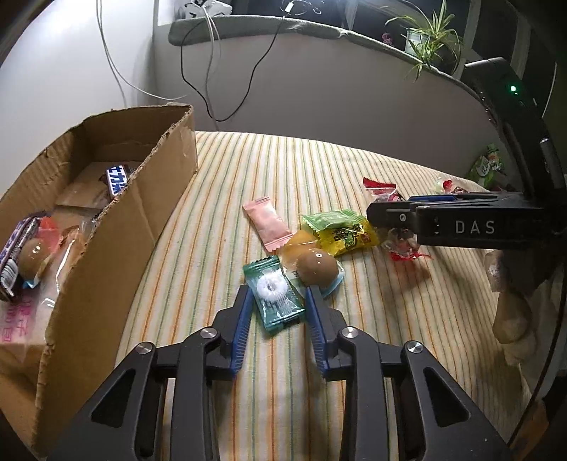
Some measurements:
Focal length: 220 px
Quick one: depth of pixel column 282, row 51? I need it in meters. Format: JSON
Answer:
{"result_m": 0.389}
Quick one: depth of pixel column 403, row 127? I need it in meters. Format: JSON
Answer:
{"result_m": 0.545}
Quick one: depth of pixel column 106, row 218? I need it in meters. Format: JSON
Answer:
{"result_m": 0.073}
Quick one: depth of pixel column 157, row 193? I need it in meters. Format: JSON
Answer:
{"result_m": 0.123}
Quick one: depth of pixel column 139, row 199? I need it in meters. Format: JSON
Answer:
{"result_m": 0.100}
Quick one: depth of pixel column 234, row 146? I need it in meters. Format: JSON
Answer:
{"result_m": 0.226}
